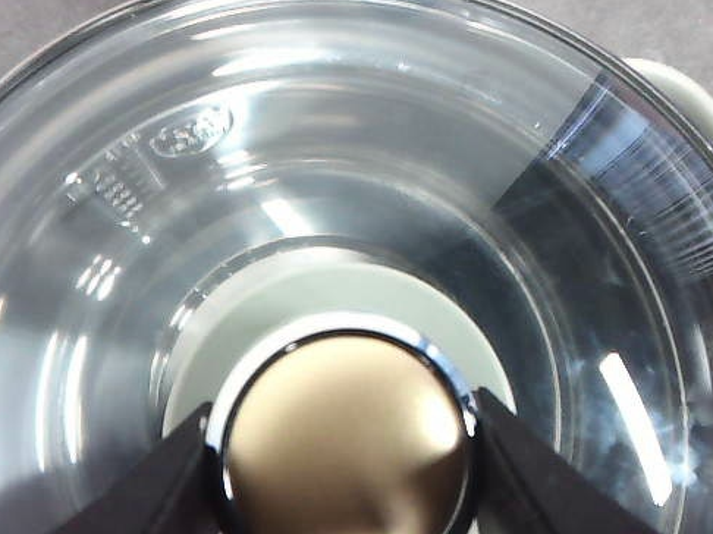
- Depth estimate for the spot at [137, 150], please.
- 19.3 cm
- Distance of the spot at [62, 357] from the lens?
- 19.3 cm
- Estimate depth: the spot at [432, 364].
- 11.4 cm
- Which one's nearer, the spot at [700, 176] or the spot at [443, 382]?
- The spot at [443, 382]
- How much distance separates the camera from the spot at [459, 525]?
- 8.1 cm
